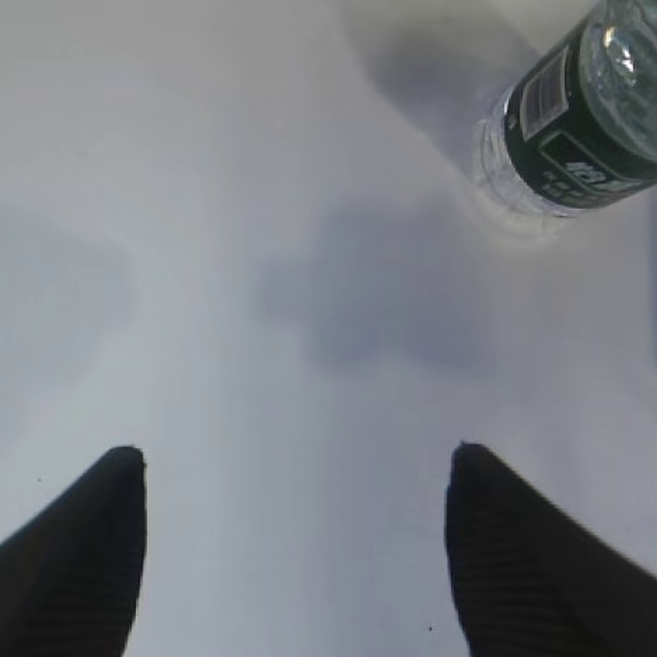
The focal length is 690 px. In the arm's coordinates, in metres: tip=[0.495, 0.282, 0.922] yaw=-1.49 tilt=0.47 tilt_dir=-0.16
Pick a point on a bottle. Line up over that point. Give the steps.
Bottle: at (625, 105)
Spot straight below the gripper: (245, 429)
Gap right in the image ~ 0.100 m
Gap up in the image ~ 0.098 m
Image right, in the arm's axes = (cos(yaw), sin(yaw)) = (cos(-1.49), sin(-1.49)) = (0.081, -0.997)
Image up, in the arm's axes = (-sin(yaw), cos(yaw)) = (0.997, 0.081)
Move = gap right * image right + gap up * image up = 0.100 * (0.081, -0.997) + 0.098 * (0.997, 0.081) = (0.106, -0.092) m
New position = tip + move = (0.495, 0.282) + (0.106, -0.092) = (0.601, 0.190) m
Distance to move = sqrt(0.106**2 + (-0.092)**2) = 0.140 m
Already lined up (within 0.02 m)? 0.140 >= 0.02, so no
